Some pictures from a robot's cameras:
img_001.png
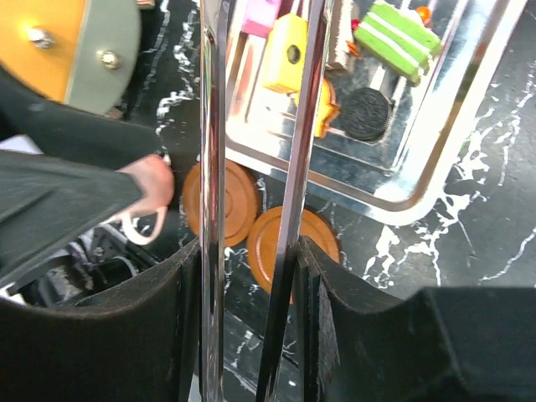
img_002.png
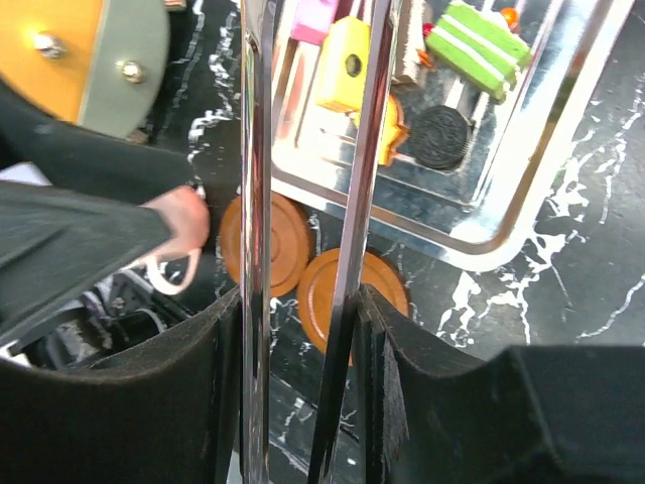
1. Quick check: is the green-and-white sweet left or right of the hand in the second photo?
right
